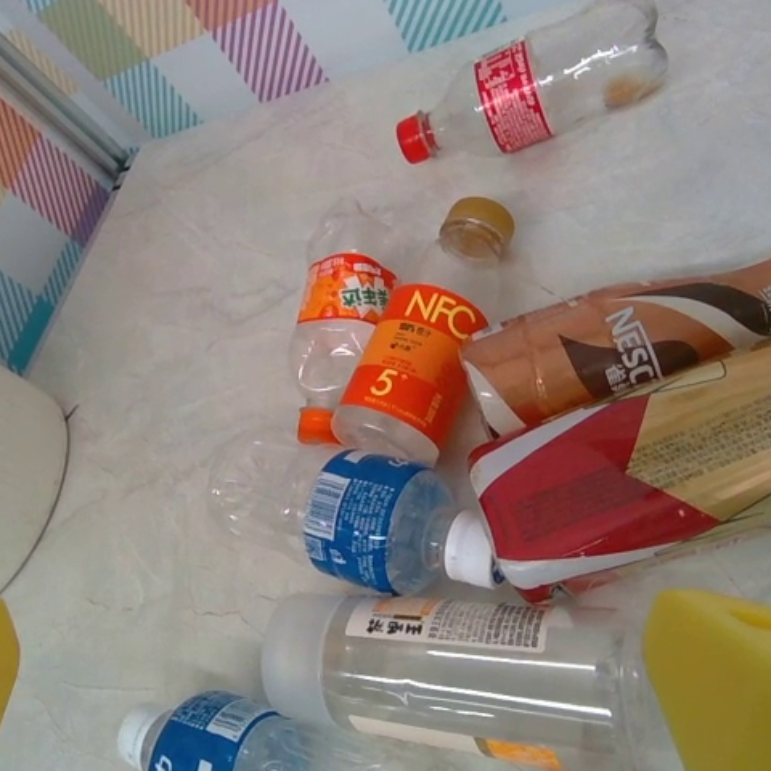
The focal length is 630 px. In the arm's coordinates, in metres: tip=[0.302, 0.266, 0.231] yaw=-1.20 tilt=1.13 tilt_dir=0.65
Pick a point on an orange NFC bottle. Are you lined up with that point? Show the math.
Orange NFC bottle: at (415, 362)
Spot straight below the gripper: (586, 728)
Offset right in the picture: about -0.041 m
Offset up in the picture: about 0.162 m
Picture right, in the arm's axes = (cos(yaw), sin(yaw)) = (cos(-1.20), sin(-1.20)) = (0.362, -0.932)
Picture up, in the arm's axes = (-sin(yaw), cos(yaw)) = (0.932, 0.362)
Move = offset right * picture right + offset up * picture up = -0.041 * (0.362, -0.932) + 0.162 * (0.932, 0.362) = (0.136, 0.097) m
New position = tip + move = (0.302, 0.266) + (0.136, 0.097) = (0.438, 0.363) m
Distance to move = sqrt(0.136^2 + 0.097^2) = 0.167 m
Lined up (within 0.02 m)? 0.167 >= 0.02, so no
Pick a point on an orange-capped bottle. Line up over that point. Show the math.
Orange-capped bottle: at (350, 304)
Spot straight below the gripper: (586, 728)
Offset right in the picture: about -0.079 m
Offset up in the picture: about 0.223 m
Picture right, in the arm's axes = (cos(yaw), sin(yaw)) = (cos(-1.20), sin(-1.20)) = (0.362, -0.932)
Picture up, in the arm's axes = (-sin(yaw), cos(yaw)) = (0.932, 0.362)
Move = offset right * picture right + offset up * picture up = -0.079 * (0.362, -0.932) + 0.223 * (0.932, 0.362) = (0.179, 0.154) m
New position = tip + move = (0.302, 0.266) + (0.179, 0.154) = (0.481, 0.420) m
Distance to move = sqrt(0.179^2 + 0.154^2) = 0.236 m
Lined up before moving (within 0.02 m)? 0.236 >= 0.02, so no
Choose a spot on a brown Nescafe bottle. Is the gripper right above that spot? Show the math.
Brown Nescafe bottle: at (630, 352)
Spot straight below the gripper: (586, 728)
Offset right in the picture: about 0.051 m
Offset up in the picture: about 0.135 m
Picture right, in the arm's axes = (cos(yaw), sin(yaw)) = (cos(-1.20), sin(-1.20)) = (0.362, -0.932)
Picture up, in the arm's axes = (-sin(yaw), cos(yaw)) = (0.932, 0.362)
Move = offset right * picture right + offset up * picture up = 0.051 * (0.362, -0.932) + 0.135 * (0.932, 0.362) = (0.144, 0.001) m
New position = tip + move = (0.302, 0.266) + (0.144, 0.001) = (0.446, 0.267) m
Distance to move = sqrt(0.144^2 + 0.001^2) = 0.144 m
Lined up (within 0.02 m)? 0.144 >= 0.02, so no
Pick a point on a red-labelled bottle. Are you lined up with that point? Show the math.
Red-labelled bottle: at (518, 73)
Spot straight below the gripper: (586, 728)
Offset right in the picture: about 0.045 m, after correcting for the viewing angle (in raw pixels, the point is left of the landing spot)
Offset up in the picture: about 0.334 m
Picture right, in the arm's axes = (cos(yaw), sin(yaw)) = (cos(-1.20), sin(-1.20)) = (0.362, -0.932)
Picture up, in the arm's axes = (-sin(yaw), cos(yaw)) = (0.932, 0.362)
Move = offset right * picture right + offset up * picture up = 0.045 * (0.362, -0.932) + 0.334 * (0.932, 0.362) = (0.328, 0.079) m
New position = tip + move = (0.302, 0.266) + (0.328, 0.079) = (0.630, 0.345) m
Distance to move = sqrt(0.328^2 + 0.079^2) = 0.337 m
Lined up (within 0.02 m)? 0.337 >= 0.02, so no
